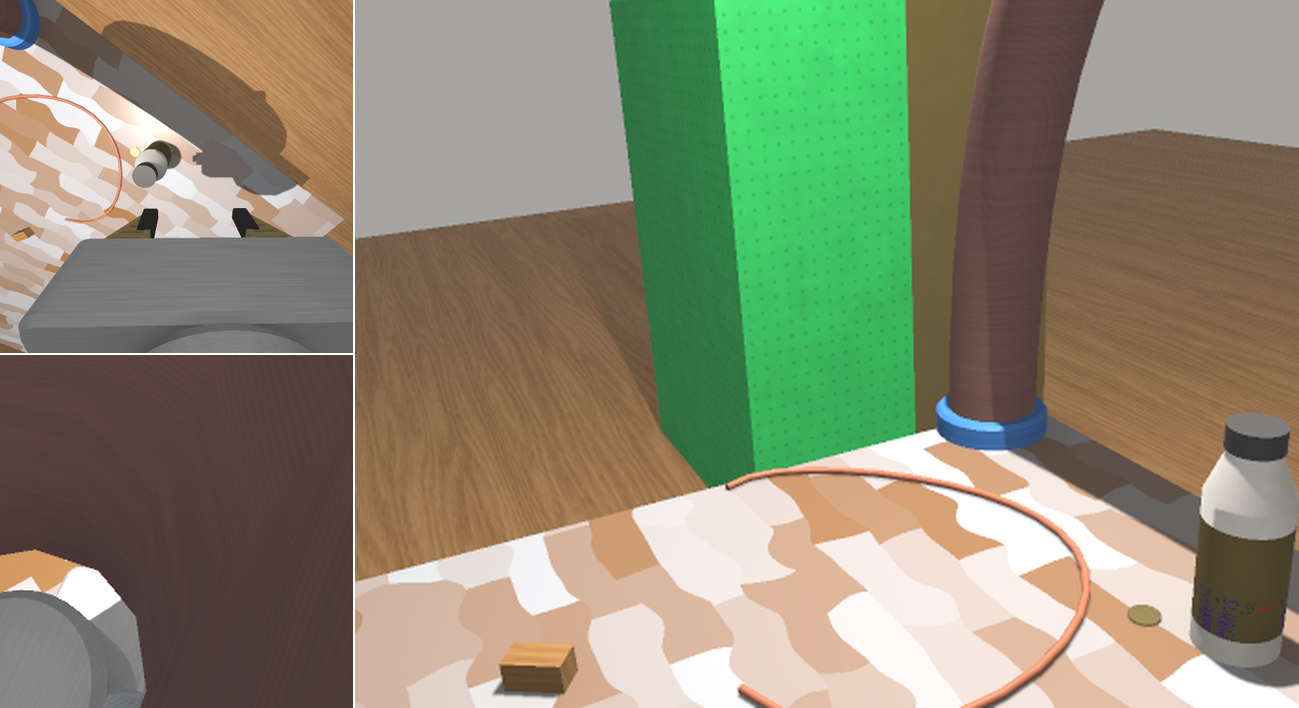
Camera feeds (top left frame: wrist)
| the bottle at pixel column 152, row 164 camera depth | 23.1 centimetres. |
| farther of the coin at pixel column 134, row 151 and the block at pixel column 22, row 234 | The block. |
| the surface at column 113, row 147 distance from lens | 34.4 centimetres. |
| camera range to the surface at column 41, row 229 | 42.9 centimetres. |
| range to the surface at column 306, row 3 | 69.7 centimetres. |
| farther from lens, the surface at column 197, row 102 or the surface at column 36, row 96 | The surface at column 197, row 102. |
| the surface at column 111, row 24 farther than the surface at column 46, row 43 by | 48.7 centimetres. |
